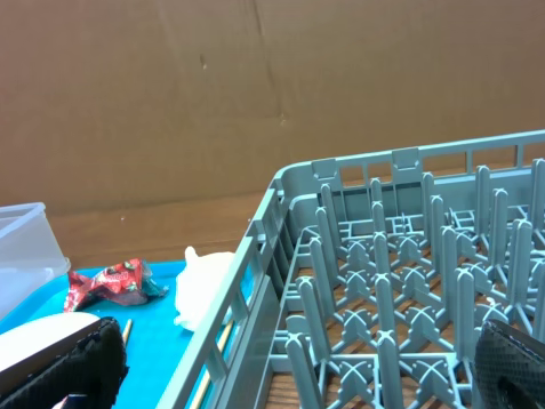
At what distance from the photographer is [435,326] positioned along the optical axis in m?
0.298

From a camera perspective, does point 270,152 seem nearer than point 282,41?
No

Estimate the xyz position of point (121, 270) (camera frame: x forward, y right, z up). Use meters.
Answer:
(0.418, -0.165, -0.072)

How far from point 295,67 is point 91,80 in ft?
1.143

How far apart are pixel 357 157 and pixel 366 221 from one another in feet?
0.271

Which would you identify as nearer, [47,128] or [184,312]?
[184,312]

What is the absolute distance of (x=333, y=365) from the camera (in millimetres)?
282

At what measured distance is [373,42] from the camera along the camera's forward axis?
0.504 meters

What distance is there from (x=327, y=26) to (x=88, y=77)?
405 millimetres

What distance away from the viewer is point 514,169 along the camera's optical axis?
1.273ft

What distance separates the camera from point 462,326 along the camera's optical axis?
244mm

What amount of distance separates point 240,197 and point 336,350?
405 mm

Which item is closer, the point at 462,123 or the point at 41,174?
the point at 462,123

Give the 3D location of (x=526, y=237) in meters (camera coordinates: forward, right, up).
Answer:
(0.275, 0.198, -0.025)

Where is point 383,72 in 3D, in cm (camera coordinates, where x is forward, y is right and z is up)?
(51.8, 15.9, 18.9)

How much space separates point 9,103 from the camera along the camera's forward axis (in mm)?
706

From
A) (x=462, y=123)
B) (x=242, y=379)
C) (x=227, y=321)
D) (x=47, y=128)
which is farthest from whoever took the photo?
(x=47, y=128)

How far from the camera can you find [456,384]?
0.794 feet

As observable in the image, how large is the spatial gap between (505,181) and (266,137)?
35.5 cm

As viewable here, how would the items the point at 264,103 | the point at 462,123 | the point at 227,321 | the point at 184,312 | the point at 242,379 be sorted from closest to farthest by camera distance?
the point at 242,379
the point at 227,321
the point at 184,312
the point at 462,123
the point at 264,103

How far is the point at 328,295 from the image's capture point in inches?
12.56

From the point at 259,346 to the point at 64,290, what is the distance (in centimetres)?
34.0

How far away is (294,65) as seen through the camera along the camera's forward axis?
0.546 m
